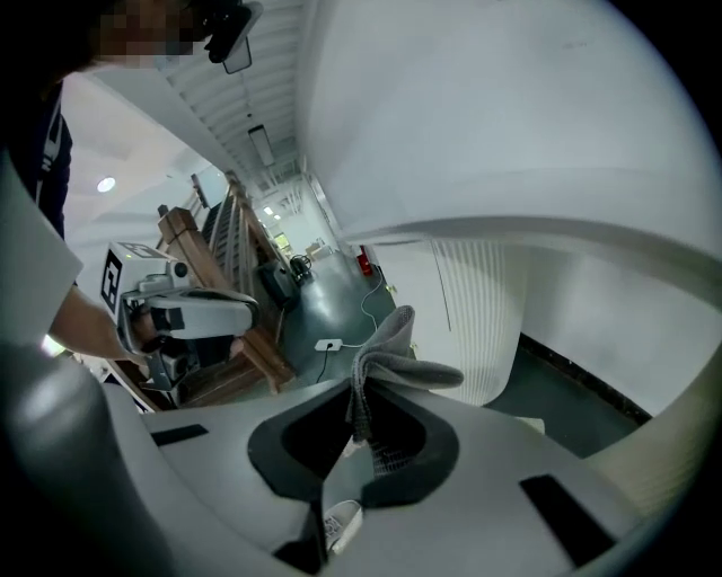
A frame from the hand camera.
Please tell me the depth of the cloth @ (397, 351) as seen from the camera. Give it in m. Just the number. 0.11
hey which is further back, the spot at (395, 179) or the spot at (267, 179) spot at (267, 179)
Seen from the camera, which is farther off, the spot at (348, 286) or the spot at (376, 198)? spot at (348, 286)
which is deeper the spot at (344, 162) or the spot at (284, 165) spot at (284, 165)
